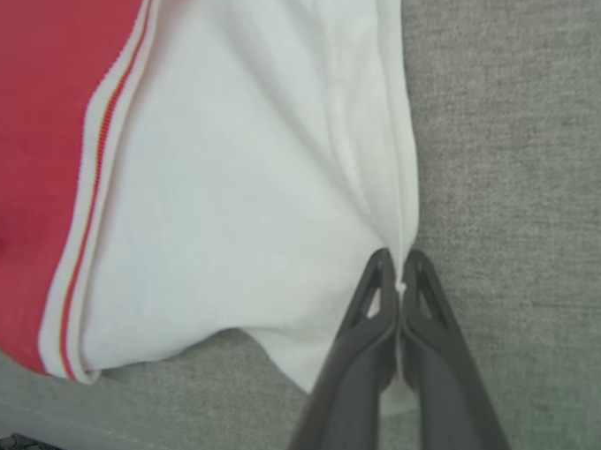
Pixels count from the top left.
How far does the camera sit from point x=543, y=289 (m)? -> 0.100 m
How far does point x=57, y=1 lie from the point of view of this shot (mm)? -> 172 mm
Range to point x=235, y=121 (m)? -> 0.138 m
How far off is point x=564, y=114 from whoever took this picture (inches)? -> 3.9 in
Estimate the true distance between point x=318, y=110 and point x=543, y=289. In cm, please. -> 7.7 cm
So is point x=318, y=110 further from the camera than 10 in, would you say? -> no
